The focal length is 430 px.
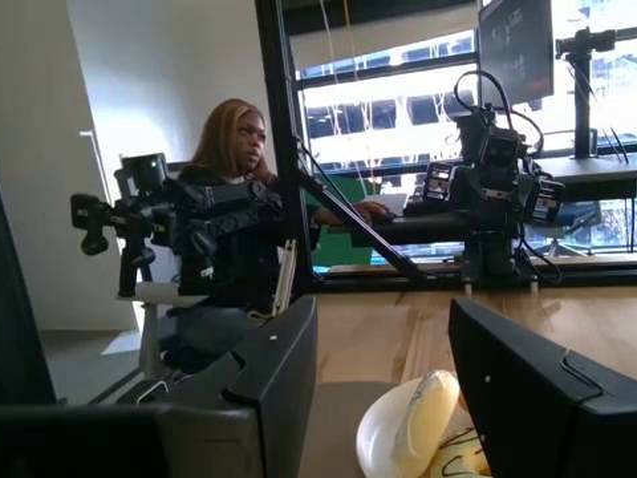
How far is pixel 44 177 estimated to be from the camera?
2.75 m

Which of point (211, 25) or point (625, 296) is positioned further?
point (211, 25)

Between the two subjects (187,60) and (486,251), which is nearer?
(486,251)

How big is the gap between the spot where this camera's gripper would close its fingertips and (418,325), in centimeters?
53.6

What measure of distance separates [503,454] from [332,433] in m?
0.36

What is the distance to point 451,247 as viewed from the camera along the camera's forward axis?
1.02 m

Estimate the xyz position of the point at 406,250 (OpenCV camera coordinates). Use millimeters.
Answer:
(225, 29, 1073)

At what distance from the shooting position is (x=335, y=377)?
0.51m

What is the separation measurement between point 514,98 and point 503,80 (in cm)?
8.3

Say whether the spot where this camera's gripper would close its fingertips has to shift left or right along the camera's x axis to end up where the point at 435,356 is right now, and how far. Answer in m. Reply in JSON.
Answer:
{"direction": "right", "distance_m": 0.127}

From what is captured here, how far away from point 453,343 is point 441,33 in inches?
151.42

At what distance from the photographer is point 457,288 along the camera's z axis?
2.423ft

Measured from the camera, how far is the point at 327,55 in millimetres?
3736

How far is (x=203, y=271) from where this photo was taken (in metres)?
0.91

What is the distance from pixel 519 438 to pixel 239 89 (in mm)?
3495

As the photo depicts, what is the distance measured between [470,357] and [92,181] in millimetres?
3023

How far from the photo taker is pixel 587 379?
61 mm

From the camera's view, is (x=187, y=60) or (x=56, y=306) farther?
(x=187, y=60)

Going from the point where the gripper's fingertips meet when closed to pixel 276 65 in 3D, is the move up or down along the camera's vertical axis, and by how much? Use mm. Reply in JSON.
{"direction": "up", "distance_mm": 312}

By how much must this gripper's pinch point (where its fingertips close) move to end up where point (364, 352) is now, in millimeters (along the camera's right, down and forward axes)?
(42, 131, 455)

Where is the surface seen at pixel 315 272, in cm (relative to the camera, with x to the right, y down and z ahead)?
(-0.4, 6.7, 84.8)

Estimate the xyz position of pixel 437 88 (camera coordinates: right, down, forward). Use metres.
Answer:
(0.948, -1.196, 3.347)

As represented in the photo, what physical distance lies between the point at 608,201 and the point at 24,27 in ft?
10.13

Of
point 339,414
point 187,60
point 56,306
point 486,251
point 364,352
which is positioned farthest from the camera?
point 187,60

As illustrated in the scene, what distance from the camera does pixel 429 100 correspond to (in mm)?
3384

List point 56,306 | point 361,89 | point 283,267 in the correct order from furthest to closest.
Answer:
point 361,89 → point 56,306 → point 283,267

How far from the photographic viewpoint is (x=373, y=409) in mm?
412
